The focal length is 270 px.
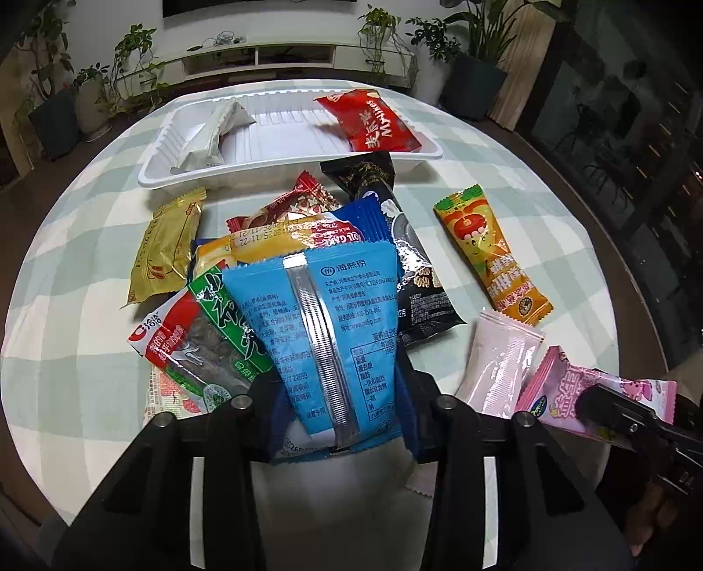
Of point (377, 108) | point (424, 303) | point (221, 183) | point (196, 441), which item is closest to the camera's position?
point (196, 441)

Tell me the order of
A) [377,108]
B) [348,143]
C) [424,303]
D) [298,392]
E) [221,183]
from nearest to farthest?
1. [298,392]
2. [424,303]
3. [221,183]
4. [377,108]
5. [348,143]

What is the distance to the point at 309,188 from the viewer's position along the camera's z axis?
181 millimetres

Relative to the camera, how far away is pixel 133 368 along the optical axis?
0.379 ft

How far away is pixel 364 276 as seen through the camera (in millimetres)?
100

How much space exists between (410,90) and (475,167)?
187.8 centimetres

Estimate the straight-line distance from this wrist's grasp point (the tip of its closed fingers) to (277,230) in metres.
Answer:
0.072

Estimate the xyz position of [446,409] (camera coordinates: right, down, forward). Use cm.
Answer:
(3.1, 3.9, 7.1)

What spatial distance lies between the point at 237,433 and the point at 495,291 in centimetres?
17.9

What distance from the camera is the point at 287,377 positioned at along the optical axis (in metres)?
0.089

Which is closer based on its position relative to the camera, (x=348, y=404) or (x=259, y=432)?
(x=259, y=432)

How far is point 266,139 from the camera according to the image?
0.274 meters

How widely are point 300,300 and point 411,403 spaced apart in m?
0.051

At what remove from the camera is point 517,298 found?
6.41 inches

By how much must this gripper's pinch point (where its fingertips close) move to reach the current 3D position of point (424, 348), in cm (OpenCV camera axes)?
(5.0, 0.9, 3.0)

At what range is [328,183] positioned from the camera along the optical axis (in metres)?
0.222

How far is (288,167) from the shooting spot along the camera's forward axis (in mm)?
195

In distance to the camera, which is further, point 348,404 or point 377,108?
point 377,108

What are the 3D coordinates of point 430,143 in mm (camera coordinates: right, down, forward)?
(88, -138, 243)

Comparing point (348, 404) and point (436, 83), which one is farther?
point (436, 83)

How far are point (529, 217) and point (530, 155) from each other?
7.199ft

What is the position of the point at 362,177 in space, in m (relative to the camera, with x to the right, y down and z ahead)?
(0.013, -0.075, 0.192)

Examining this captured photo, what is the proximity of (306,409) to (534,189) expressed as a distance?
410mm

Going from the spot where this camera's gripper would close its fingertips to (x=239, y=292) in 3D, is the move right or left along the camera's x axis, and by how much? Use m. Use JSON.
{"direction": "left", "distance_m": 0.037}

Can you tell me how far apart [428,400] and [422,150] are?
0.242 m

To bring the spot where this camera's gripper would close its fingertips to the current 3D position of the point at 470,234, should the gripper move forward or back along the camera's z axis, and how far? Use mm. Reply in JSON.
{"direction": "forward", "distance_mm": 56}

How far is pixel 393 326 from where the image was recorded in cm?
10.1
